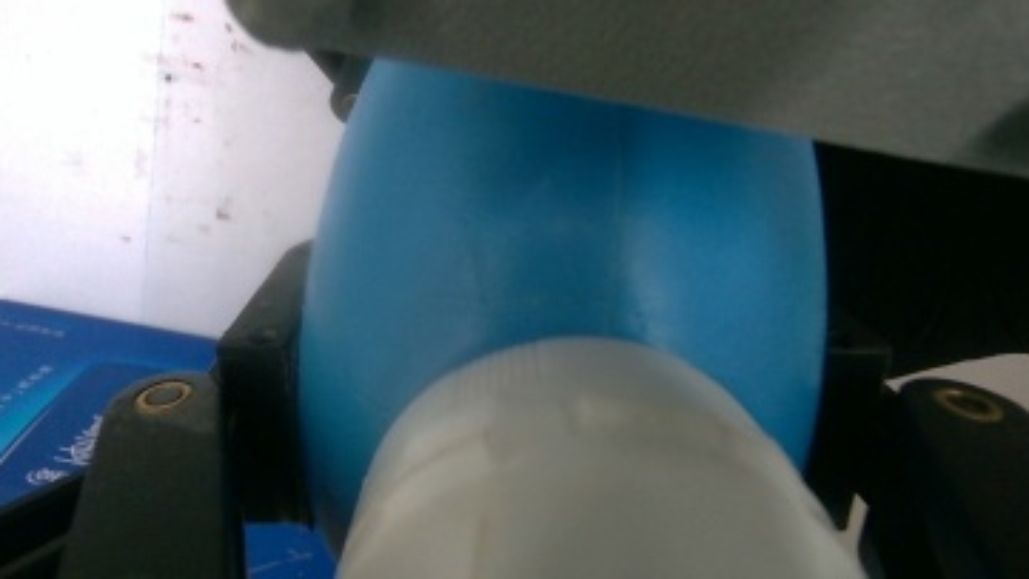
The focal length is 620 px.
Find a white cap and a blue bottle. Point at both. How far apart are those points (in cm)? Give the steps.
White cap: at (574, 463), depth ~ 4.9 cm
Blue bottle: at (543, 215), depth ~ 6.5 cm
Difference in the image plane ~ 2.0 cm
Depth difference = 6.5 - 4.9 = 1.6 cm
Distance = sqrt(difference in the image plane**2 + depth difference**2) = sqrt(2.0**2 + 1.6**2) = 2.6 cm
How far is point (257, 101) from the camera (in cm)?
32.4
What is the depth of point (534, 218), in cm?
6.5
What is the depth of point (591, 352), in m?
0.061
